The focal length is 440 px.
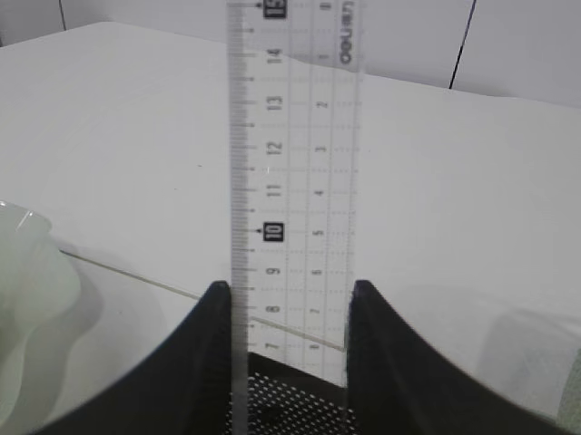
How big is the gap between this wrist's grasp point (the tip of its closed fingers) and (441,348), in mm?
207

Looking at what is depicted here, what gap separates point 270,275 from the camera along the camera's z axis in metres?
0.111

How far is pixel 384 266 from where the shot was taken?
352 millimetres

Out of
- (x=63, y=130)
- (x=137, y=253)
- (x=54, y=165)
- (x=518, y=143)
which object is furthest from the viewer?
(x=518, y=143)

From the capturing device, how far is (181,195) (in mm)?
414

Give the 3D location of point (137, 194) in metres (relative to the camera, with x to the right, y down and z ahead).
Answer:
(-0.142, -0.005, 0.411)

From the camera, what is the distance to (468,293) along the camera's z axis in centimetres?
33.3

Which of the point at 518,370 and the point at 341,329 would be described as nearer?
the point at 341,329

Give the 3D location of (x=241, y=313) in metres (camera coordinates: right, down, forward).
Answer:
(-0.013, 0.029, 0.113)

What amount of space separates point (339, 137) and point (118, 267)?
275mm

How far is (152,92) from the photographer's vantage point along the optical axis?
0.617m

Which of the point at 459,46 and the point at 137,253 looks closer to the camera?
the point at 137,253

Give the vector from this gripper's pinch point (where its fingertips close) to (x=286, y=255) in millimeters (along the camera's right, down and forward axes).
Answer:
(0, -12, -12)

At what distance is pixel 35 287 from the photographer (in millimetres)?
263

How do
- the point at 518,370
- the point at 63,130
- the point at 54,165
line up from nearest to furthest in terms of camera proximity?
the point at 518,370
the point at 54,165
the point at 63,130

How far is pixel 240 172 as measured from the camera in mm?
105

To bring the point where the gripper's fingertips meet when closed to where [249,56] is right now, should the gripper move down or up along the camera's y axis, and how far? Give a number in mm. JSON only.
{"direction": "up", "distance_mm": 57}

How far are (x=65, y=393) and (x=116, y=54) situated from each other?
628 mm

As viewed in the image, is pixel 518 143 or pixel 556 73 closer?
pixel 518 143

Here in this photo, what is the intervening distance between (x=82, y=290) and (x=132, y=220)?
0.082m

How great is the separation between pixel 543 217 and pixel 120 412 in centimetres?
44.5

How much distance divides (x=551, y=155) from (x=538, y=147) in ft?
0.071

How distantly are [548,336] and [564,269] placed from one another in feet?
0.275

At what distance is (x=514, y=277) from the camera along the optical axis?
1.150 feet

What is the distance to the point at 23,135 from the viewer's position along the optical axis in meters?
0.493

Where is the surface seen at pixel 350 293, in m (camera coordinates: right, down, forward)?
(0.014, 0.023, 0.110)

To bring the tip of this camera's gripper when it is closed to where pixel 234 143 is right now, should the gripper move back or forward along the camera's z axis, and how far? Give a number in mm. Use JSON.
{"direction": "back", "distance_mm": 18}
